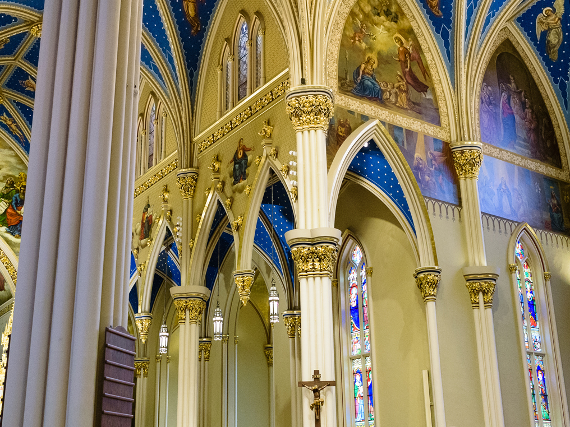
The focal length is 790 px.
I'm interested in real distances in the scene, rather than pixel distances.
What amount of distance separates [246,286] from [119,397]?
10950mm

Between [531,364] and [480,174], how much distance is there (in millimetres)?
4393

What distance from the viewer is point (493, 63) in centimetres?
1957

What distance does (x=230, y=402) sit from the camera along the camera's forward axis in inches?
818

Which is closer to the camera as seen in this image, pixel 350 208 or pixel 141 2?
pixel 141 2

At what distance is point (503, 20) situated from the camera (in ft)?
60.8

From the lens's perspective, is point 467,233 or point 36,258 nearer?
point 36,258

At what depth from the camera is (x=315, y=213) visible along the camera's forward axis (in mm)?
14615

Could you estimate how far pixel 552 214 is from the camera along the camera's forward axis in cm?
1969

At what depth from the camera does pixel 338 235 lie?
14.6m

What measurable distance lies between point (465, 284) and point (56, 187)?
12843 mm

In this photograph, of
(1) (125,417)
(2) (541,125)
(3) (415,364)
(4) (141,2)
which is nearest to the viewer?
(1) (125,417)

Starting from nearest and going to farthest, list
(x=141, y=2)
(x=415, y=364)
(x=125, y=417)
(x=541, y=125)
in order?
(x=125, y=417) → (x=141, y=2) → (x=415, y=364) → (x=541, y=125)

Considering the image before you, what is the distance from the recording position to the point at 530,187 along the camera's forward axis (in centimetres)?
1946

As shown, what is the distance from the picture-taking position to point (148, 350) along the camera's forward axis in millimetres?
24042

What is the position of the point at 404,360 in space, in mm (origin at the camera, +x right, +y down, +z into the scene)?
(2512, 3113, 16896)

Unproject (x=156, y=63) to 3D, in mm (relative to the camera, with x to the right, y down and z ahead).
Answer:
(-3117, -3642, 19047)

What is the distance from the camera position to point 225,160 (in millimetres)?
17691

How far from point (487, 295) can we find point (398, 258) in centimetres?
204

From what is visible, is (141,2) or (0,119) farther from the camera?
(0,119)

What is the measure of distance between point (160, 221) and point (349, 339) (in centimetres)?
552

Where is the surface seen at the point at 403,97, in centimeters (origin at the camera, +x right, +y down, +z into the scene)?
(257, -253, 1734)

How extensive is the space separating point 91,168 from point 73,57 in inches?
36.9
